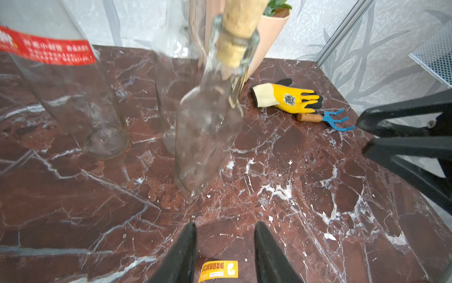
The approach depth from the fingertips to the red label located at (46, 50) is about 0.090m.
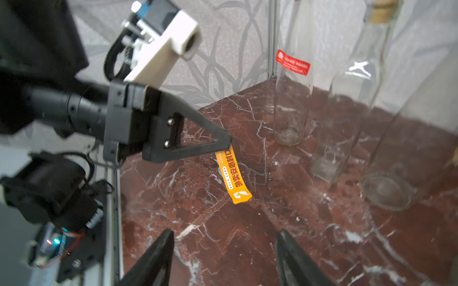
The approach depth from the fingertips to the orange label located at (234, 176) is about 0.081m.
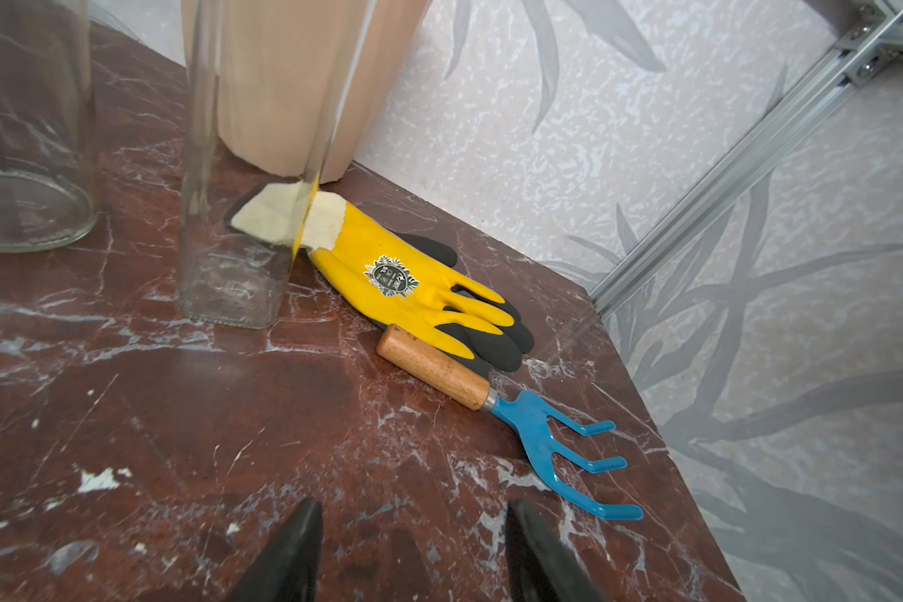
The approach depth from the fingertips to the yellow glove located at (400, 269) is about 0.210m.
